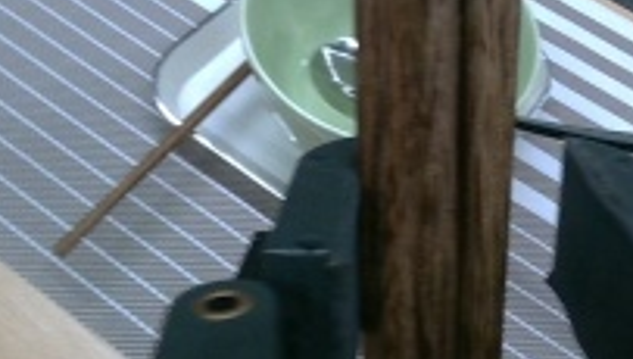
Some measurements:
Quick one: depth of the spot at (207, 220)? 29.7 centimeters.
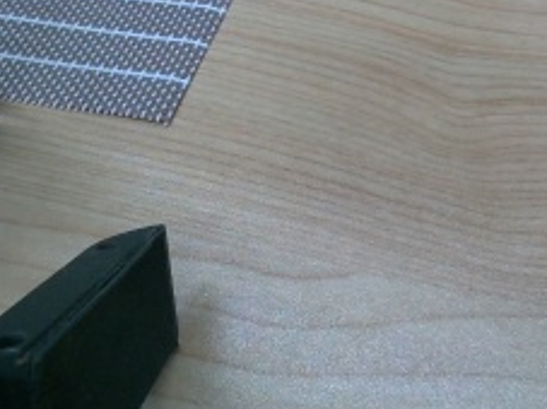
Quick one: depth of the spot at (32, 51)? 14.5 centimeters.
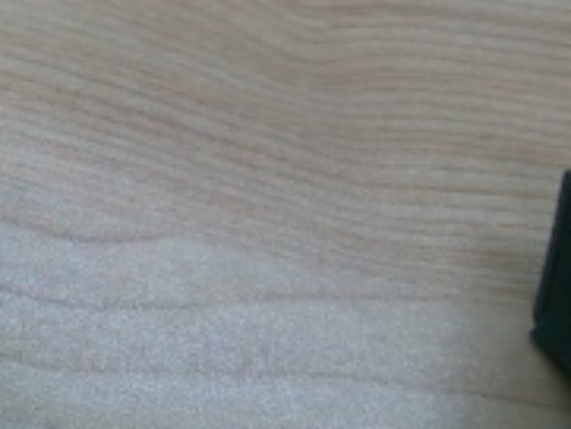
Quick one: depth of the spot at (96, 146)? 10.5 centimeters.
